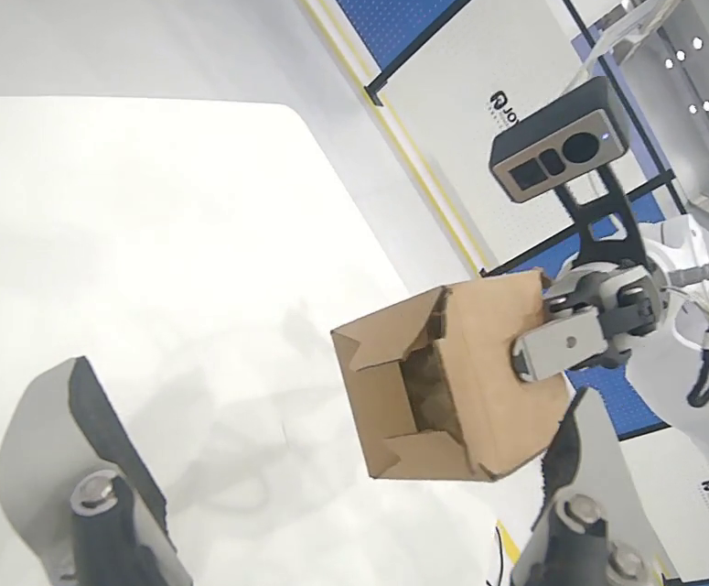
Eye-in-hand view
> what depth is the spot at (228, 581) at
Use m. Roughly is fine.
0.24 meters
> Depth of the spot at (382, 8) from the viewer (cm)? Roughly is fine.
292 centimeters
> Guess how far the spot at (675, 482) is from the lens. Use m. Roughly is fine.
2.99 meters
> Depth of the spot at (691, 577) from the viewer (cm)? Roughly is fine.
306 centimeters
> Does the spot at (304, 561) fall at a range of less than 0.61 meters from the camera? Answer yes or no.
yes
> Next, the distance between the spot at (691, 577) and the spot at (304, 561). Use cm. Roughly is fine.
440 centimeters
